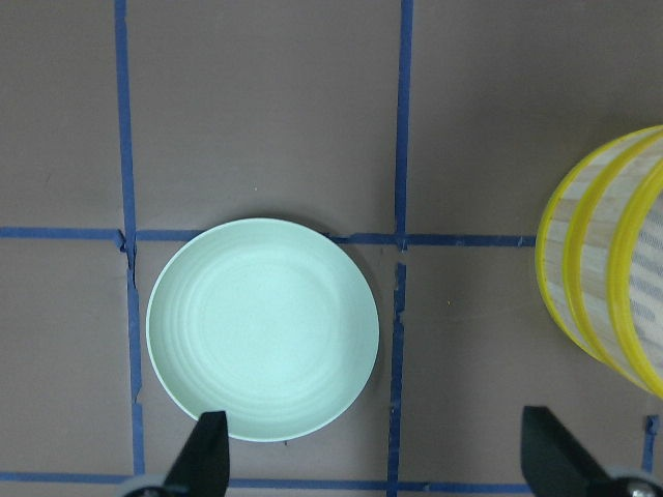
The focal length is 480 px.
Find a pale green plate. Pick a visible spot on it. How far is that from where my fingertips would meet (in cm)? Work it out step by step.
Where the fingertips would meet: pixel (371, 422), depth ≈ 16.0 cm
Pale green plate: pixel (263, 331), depth ≈ 44.1 cm
Forward = object depth − fingertip depth = 44.1 − 16.0 = 28.1 cm
Right of the fingertips ≈ -7.7 cm
Down from the fingertips ≈ 1.7 cm
Total distance = √(forward² + right² + down²) = √(28.1² + (-7.7)² + 1.7²) = 29.2 cm
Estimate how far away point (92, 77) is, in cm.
41.9
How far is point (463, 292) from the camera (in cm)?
43.9
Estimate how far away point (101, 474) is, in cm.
46.5
